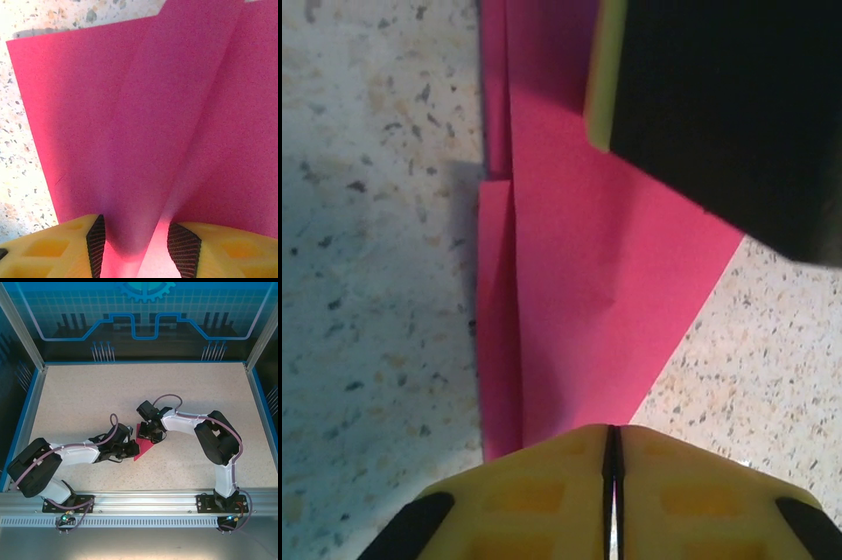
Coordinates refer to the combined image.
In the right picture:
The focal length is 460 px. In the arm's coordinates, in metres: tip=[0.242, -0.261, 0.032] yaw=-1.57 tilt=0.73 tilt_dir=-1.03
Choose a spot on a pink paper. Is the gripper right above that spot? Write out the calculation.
Pink paper: at (586, 293)
Going straight down, the gripper lands at: (560, 411)
Error right in the picture ≈ 0.007 m
Error up in the picture ≈ 0.029 m
Picture right, in the arm's axes = (cos(yaw), sin(yaw)) = (cos(-1.57), sin(-1.57)) = (0.001, -1.000)
Picture up, in the arm's axes = (-sin(yaw), cos(yaw)) = (1.000, 0.001)
Move = error right × picture right + error up × picture up = 0.007 × (0.001, -1.000) + 0.029 × (1.000, 0.001) = (0.029, -0.007) m
New position = tip + move = (0.242, -0.261) + (0.029, -0.007) = (0.271, -0.268) m
Length of the move = √(0.029² + (-0.007)²) = 0.030 m
Lined up (within 0.02 m)? 0.030 ≥ 0.02, so no
